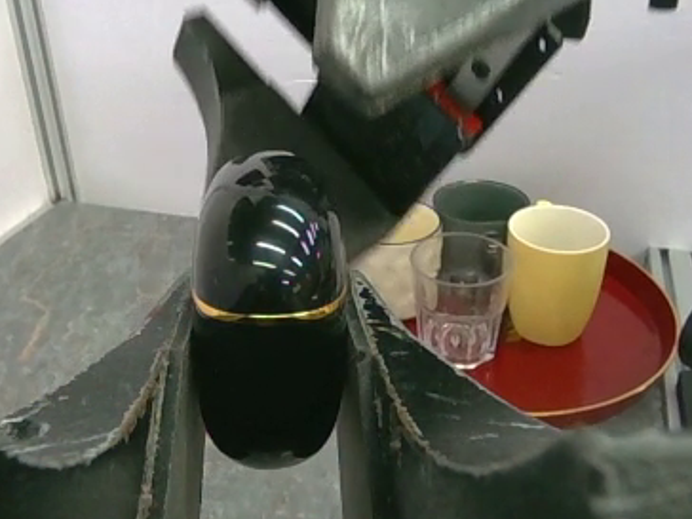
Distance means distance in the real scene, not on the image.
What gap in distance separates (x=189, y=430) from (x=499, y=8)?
0.093 metres

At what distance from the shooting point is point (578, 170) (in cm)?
78.6

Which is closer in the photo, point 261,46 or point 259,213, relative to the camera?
point 259,213

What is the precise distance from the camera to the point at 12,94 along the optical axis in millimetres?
872

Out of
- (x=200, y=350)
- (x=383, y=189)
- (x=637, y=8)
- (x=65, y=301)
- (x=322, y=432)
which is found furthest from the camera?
(x=65, y=301)

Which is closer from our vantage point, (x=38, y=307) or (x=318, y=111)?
(x=318, y=111)

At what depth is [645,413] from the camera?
0.602m

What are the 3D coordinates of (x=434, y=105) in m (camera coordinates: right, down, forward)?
(0.025, -0.044, 0.210)

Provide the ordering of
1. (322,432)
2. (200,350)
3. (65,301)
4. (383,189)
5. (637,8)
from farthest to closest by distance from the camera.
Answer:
(65,301), (637,8), (383,189), (200,350), (322,432)

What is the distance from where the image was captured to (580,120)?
759mm

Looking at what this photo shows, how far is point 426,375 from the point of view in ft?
0.307

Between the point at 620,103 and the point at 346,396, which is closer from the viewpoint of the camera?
the point at 346,396

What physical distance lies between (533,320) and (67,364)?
1.342ft

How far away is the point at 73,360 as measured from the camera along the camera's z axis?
662 millimetres

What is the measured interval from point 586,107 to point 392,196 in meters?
0.581

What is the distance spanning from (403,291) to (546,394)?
145mm

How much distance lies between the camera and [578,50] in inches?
28.55

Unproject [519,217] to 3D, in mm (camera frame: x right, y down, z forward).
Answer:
(147, -37, 650)

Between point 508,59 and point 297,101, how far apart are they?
0.654m

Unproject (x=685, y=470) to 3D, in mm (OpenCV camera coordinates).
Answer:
(15, 9, 35)

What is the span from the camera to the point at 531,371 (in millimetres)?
642

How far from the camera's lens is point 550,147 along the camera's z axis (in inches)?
30.73

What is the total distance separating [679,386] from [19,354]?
0.561 meters
